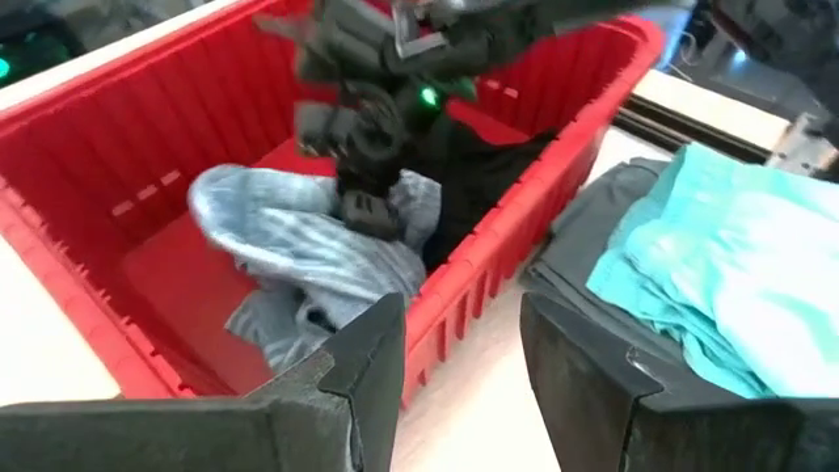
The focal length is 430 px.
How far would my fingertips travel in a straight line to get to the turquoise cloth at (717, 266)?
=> 39.8 cm
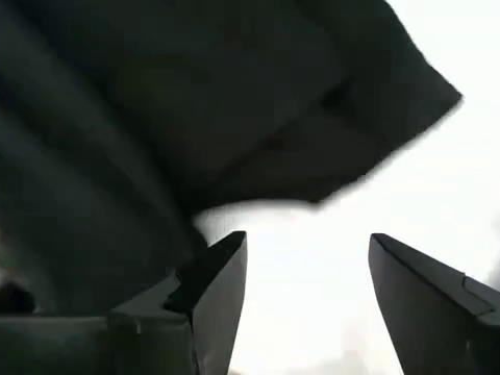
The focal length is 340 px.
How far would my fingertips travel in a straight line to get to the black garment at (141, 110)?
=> 13.5 cm
